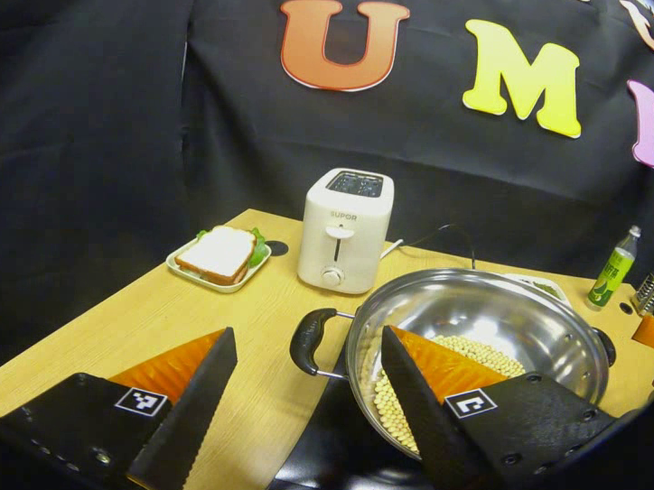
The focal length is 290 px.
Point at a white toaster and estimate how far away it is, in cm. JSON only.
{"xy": [350, 195], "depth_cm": 39.5}
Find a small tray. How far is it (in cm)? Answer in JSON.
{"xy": [181, 272], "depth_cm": 39.0}
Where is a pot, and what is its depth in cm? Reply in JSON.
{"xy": [470, 303], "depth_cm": 28.1}
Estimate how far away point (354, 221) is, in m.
0.37
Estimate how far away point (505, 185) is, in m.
0.59
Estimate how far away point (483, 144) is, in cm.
58.2
